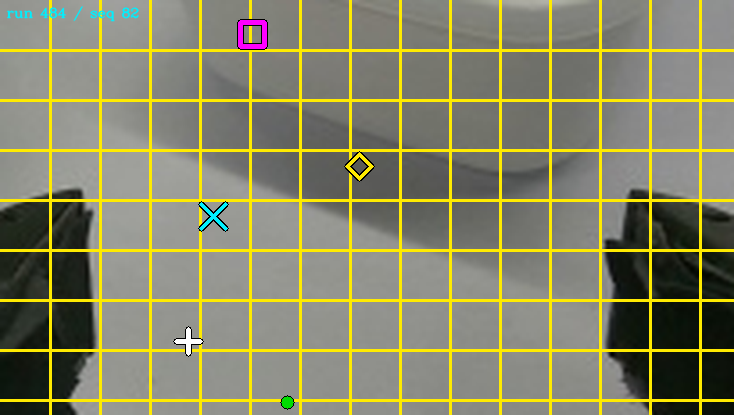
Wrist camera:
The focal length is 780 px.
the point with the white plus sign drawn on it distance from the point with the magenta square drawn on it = 7.6 centimetres
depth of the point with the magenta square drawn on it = 18.8 centimetres
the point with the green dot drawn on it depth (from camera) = 17.3 centimetres
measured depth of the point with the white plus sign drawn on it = 18.2 centimetres
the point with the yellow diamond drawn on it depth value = 20.7 centimetres
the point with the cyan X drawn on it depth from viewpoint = 20.0 centimetres
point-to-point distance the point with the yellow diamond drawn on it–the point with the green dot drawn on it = 6.6 centimetres
